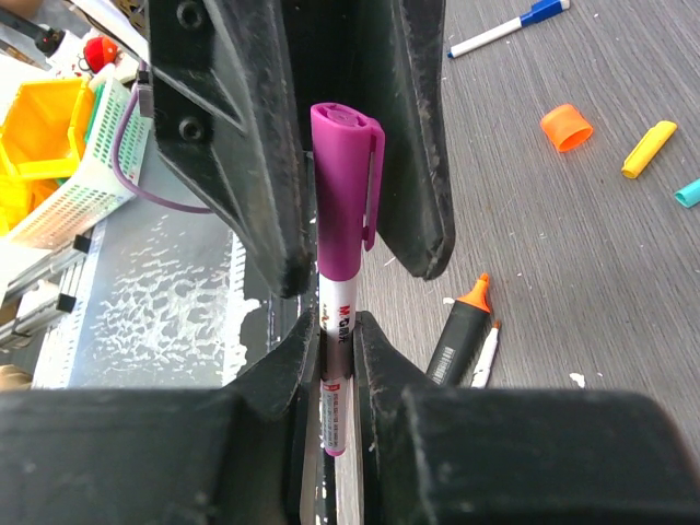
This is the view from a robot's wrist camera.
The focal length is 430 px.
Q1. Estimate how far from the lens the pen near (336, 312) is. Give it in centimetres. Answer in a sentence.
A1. I'd estimate 11.4 centimetres.

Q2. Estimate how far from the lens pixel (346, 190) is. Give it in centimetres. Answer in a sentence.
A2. I'd estimate 9.0 centimetres.

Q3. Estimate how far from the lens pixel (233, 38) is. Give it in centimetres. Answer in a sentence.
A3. I'd estimate 9.0 centimetres.

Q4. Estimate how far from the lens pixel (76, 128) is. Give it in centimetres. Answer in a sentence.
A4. I'd estimate 67.4 centimetres.

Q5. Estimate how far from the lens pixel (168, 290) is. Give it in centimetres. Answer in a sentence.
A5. I'd estimate 56.8 centimetres.

